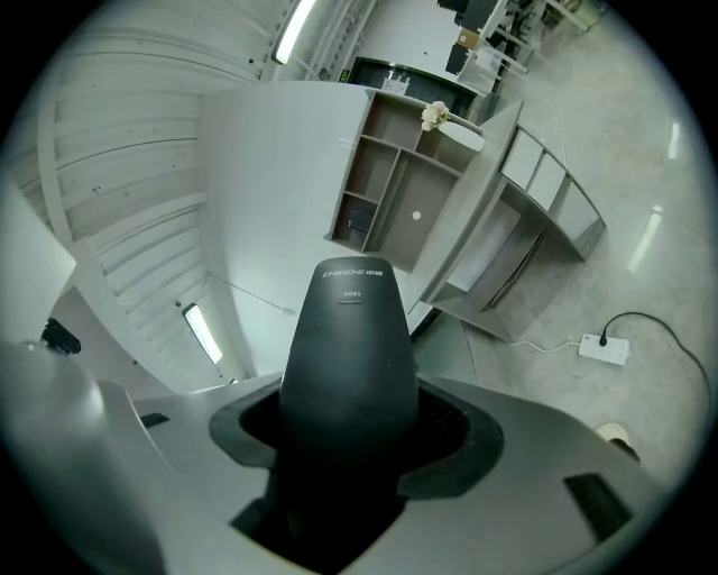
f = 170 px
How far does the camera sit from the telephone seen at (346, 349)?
Around 8.8 centimetres.
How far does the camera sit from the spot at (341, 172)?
Around 92.0 centimetres.
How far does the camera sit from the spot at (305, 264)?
Around 136.1 centimetres.
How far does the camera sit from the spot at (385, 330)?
Around 9.6 centimetres.
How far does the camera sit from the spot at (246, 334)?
Around 234.2 centimetres.
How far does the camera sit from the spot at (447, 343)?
Around 103.9 centimetres.
